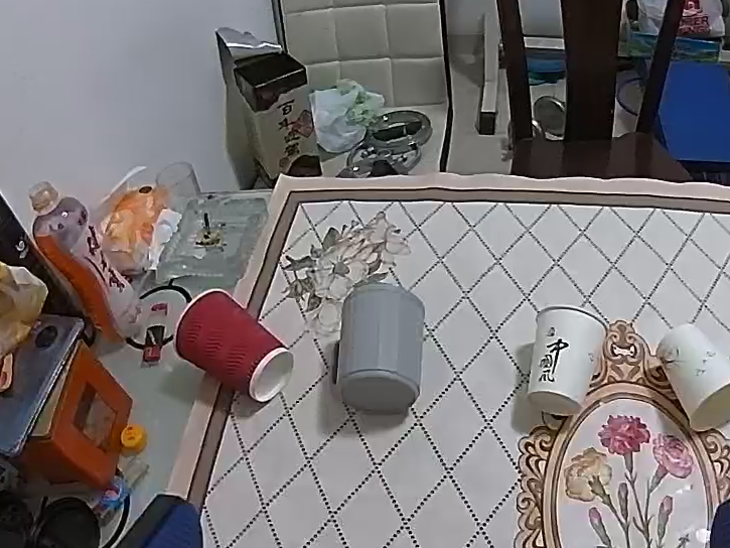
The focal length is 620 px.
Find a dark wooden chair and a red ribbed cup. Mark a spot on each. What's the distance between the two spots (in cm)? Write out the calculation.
Dark wooden chair: at (590, 38), depth ≈ 121.1 cm
Red ribbed cup: at (230, 346), depth ≈ 57.9 cm
Gap in the image plane ≈ 81.0 cm
Depth gap = 121.1 - 57.9 = 63.2 cm
Straight-line distance = √(gap in the image plane² + depth gap²) = √(81.0² + 63.2²) = 102.7 cm
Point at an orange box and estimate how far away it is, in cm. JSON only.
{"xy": [80, 420], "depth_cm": 52.0}
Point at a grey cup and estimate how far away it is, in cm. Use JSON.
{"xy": [381, 346], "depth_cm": 56.1}
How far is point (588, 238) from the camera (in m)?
0.731
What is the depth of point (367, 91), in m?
1.372
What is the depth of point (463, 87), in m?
2.271
